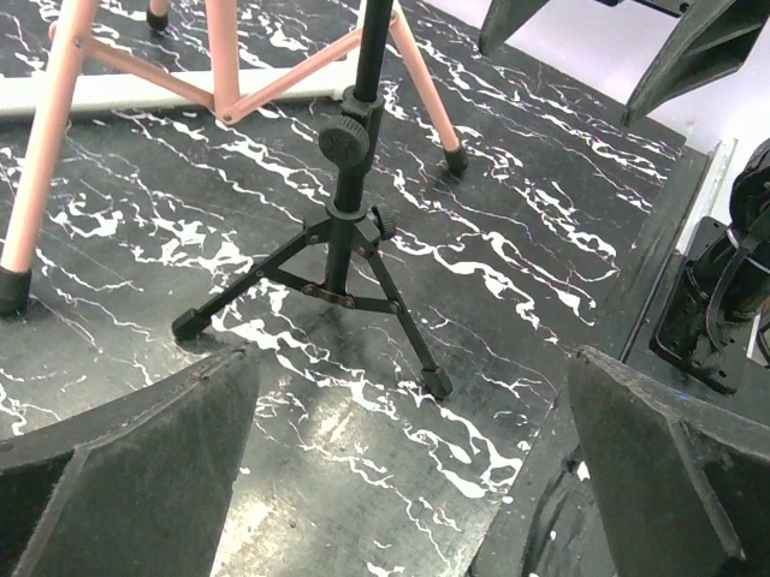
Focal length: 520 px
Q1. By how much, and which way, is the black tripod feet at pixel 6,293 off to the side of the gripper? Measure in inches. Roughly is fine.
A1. 9 in to the left

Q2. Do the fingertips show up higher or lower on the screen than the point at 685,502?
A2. higher

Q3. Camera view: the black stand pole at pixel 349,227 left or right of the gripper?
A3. left

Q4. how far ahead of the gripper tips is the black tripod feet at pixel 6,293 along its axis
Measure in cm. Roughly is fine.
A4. ~10 cm

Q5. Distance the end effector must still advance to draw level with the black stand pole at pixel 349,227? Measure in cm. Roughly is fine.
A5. ~13 cm

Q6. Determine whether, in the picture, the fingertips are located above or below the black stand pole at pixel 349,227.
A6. below

